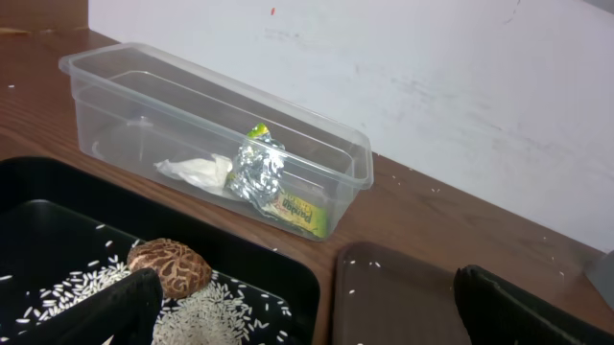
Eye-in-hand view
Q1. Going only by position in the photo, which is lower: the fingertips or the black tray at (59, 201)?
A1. In the photo, the fingertips appear lower than the black tray at (59, 201).

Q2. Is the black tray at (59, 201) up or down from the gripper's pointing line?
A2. Move down.

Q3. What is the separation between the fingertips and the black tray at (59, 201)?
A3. It's 0.275 m.

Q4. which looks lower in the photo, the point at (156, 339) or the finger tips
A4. The point at (156, 339) is lower in the photo.

